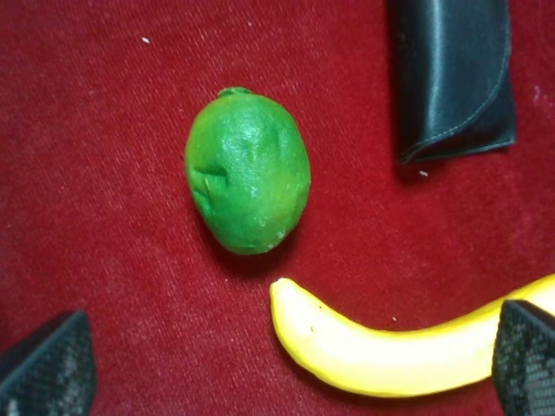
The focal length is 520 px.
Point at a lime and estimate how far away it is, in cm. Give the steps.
Location: (249, 172)
Endpoints: (219, 94), (276, 245)
Size in the image = sqrt((276 - 219)^2 + (245 - 94)^2) = 161 px
True size: about 8.0 cm
Distance = focal length * true size / size in the image = 520 * 8.0 / 161 = 25.8 cm
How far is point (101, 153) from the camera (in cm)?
30.0
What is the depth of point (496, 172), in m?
0.31
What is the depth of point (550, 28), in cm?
32.1
